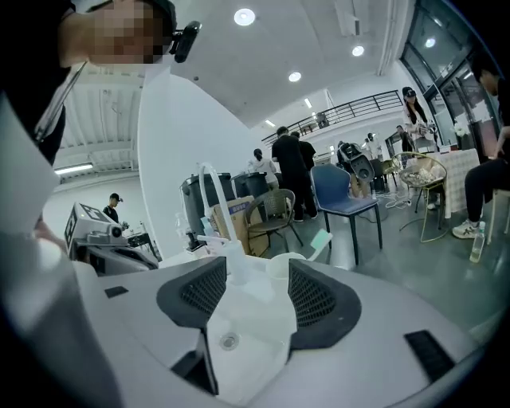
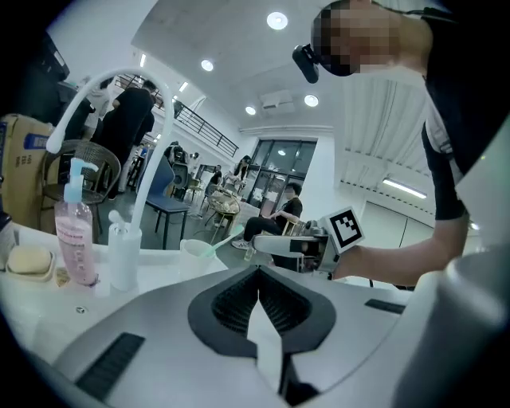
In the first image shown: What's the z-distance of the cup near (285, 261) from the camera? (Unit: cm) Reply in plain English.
The camera is 23 cm from the cup near (285, 261).
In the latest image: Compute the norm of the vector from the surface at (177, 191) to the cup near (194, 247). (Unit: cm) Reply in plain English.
I get 353 cm.
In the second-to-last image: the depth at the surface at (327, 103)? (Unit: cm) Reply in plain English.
Looks like 489 cm.
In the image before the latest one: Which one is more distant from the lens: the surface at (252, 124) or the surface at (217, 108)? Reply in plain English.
That would be the surface at (252, 124).
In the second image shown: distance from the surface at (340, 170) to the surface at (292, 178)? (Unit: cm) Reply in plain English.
approx 248 cm
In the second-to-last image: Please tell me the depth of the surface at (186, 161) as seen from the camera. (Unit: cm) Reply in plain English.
The surface at (186, 161) sits about 143 cm away.
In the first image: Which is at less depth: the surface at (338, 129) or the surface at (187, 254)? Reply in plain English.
The surface at (187, 254) is closer.
